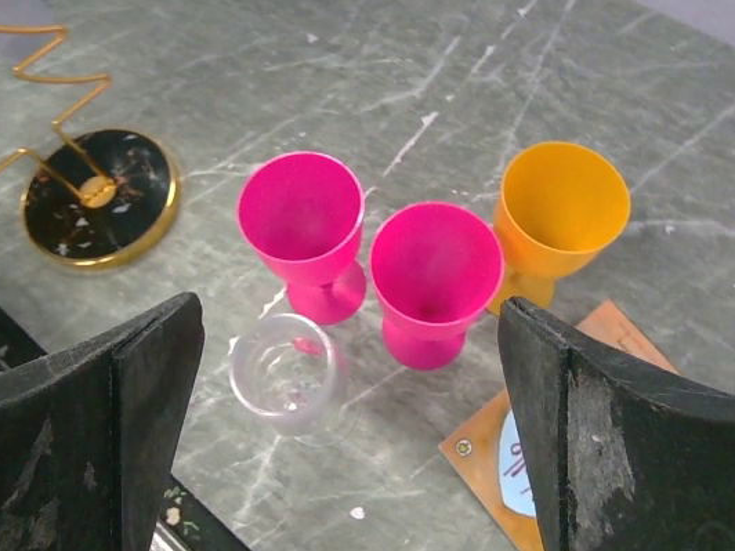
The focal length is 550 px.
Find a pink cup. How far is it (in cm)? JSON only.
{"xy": [300, 205], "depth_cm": 41.3}
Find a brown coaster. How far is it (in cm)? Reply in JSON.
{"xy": [469, 449], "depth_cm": 43.6}
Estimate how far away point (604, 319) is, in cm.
47.6
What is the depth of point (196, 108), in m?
0.60
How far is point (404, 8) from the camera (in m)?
0.65
